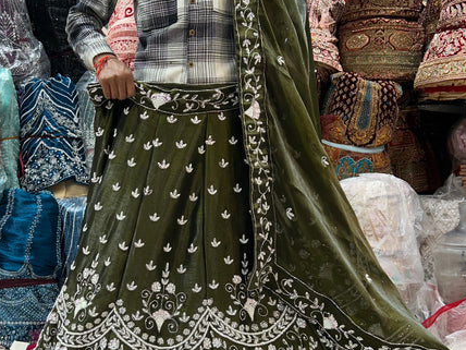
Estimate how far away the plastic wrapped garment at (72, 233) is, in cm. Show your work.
Endpoints: (59, 199), (64, 278)
Real size ~ 33.9 cm
Size in the image = sqrt((64 - 59)**2 + (278 - 199)**2) = 79 px
Focal length ~ 610 px
Depth = focal length * real size / size in the image = 610 * 33.9 / 79 = 261.8 cm
